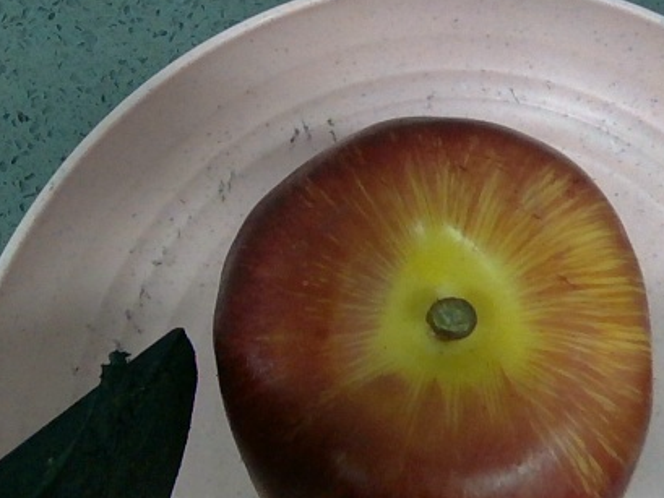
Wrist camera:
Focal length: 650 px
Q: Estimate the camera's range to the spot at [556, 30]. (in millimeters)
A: around 158 mm
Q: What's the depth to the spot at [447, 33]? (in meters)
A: around 0.160 m
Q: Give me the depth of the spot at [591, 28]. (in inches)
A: around 6.1 in
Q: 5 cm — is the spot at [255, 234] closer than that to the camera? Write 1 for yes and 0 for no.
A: 0
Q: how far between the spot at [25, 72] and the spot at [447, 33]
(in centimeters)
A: around 11.3 cm
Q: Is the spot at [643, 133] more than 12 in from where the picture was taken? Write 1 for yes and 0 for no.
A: 0
